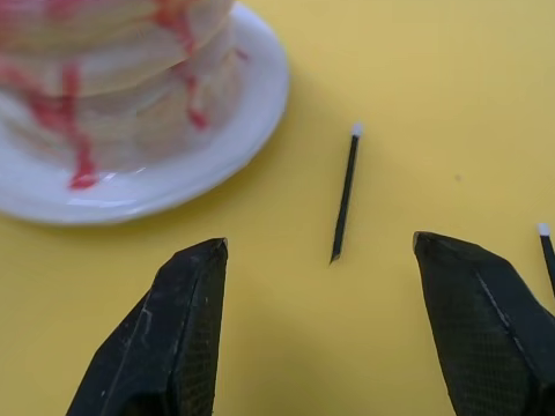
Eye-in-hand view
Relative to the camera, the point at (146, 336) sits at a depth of 7cm.
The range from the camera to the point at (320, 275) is 13cm.
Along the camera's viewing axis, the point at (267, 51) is 16cm out.
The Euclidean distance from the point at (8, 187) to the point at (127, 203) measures 4cm.
